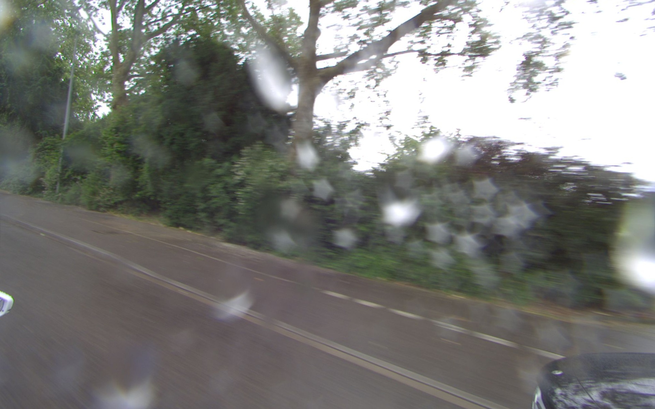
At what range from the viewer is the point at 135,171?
17.4 m

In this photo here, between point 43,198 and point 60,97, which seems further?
point 60,97

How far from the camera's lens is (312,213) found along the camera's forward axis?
9568mm

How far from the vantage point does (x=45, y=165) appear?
21282 mm

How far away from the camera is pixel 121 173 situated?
638 inches

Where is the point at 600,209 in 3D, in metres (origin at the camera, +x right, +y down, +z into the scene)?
(6.15, -0.09, 7.61)

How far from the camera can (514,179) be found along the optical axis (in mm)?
8207

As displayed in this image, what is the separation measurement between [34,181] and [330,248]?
22028mm

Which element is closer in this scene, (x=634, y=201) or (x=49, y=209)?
(x=634, y=201)

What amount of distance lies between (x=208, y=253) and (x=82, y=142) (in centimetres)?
1436

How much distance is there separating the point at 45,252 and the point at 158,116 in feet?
25.5

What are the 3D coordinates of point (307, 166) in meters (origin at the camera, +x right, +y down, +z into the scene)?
(-0.64, -1.36, 10.09)

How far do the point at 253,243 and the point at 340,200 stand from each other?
10.8ft

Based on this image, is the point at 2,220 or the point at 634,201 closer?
the point at 634,201

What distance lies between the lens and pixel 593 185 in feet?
22.7

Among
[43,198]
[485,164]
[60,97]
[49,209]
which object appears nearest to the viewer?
[485,164]

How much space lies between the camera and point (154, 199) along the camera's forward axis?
17.7m

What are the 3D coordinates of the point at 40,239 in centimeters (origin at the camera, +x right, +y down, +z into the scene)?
(-728, 64, 849)

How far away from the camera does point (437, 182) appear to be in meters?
9.12

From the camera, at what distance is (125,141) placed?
16.8 m

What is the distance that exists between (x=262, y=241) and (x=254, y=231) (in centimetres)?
40

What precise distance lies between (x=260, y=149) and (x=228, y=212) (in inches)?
93.6

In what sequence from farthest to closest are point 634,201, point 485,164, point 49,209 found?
point 49,209
point 485,164
point 634,201
